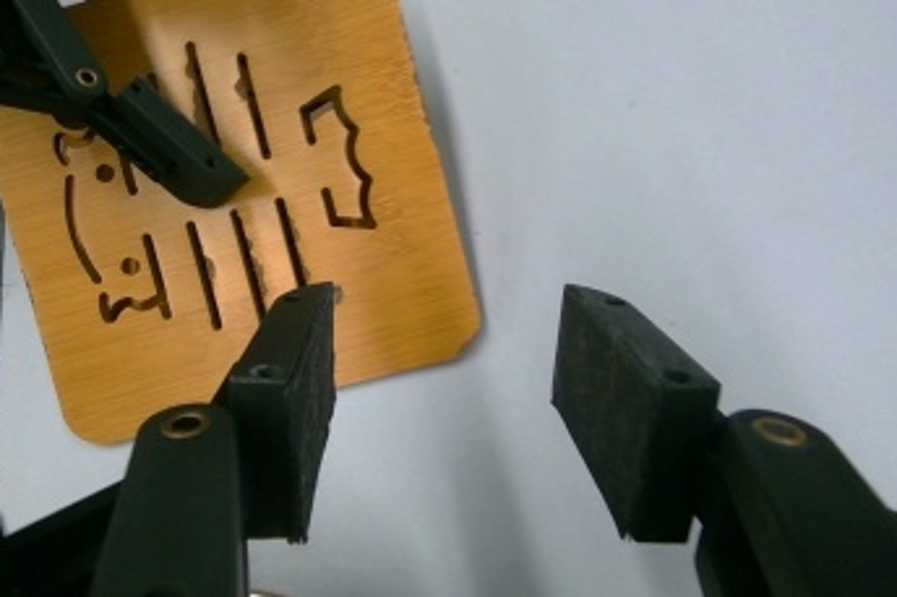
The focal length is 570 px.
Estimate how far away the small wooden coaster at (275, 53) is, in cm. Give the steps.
True span ≈ 14.1 cm
Opposite edges: (17, 245), (427, 136)
Span in the image = sqrt((427 - 17)^2 + (245 - 136)^2) = 424 px
Depth = focal length * true span / span in the image = 570 * 14.1 / 424 = 19.0 cm
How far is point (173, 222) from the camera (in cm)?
18.6
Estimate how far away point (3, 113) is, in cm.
18.5
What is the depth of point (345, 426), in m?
0.18
